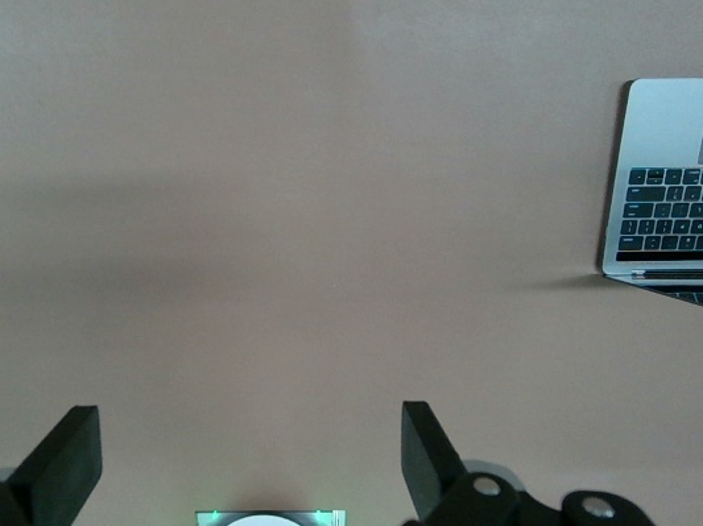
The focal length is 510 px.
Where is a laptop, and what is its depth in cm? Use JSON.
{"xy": [654, 215], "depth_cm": 54.7}
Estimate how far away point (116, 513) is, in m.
0.66
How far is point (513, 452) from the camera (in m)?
0.63
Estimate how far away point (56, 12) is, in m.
0.51
